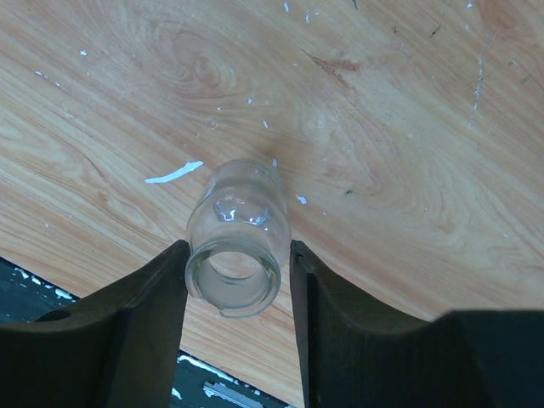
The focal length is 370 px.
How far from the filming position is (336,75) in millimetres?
179

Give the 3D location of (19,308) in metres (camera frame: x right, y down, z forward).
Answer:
(-0.168, 0.069, 0.232)

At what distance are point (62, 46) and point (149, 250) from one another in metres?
0.12

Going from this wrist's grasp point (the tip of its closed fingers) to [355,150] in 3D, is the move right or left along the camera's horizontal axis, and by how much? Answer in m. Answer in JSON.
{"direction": "right", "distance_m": 0.057}

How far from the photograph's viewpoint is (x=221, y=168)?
196 mm

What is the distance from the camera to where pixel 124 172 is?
0.647 ft

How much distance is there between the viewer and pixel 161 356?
102 mm

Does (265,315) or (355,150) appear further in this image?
(265,315)

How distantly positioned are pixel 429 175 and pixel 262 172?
0.298 feet

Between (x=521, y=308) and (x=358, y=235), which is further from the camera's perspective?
(x=521, y=308)

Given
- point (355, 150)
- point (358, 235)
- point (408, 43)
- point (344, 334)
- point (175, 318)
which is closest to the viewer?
point (344, 334)

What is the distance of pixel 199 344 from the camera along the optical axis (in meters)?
0.25

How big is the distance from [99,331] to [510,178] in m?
0.22

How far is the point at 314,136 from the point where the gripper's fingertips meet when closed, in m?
0.08

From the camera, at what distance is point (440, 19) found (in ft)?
0.56

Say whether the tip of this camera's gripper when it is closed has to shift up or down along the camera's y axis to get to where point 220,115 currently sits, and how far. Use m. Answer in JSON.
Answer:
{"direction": "up", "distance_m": 0.064}

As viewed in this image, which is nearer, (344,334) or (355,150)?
(344,334)

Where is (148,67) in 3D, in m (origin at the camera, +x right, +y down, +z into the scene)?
(-0.061, -0.067, 0.176)

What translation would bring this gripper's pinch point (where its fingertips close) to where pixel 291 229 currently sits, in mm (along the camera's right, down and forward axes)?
(25, -4, 65)

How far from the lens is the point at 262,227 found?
14.6cm

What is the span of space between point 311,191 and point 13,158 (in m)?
0.17

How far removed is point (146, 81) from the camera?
178mm

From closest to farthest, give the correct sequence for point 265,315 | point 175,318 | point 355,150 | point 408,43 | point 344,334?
point 344,334 → point 175,318 → point 408,43 → point 355,150 → point 265,315

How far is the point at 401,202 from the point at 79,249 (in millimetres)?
192

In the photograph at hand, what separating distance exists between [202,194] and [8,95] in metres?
0.11

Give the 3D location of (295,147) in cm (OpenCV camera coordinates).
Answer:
(1.2, -3.0, 19.3)

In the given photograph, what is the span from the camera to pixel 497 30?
17.3 cm
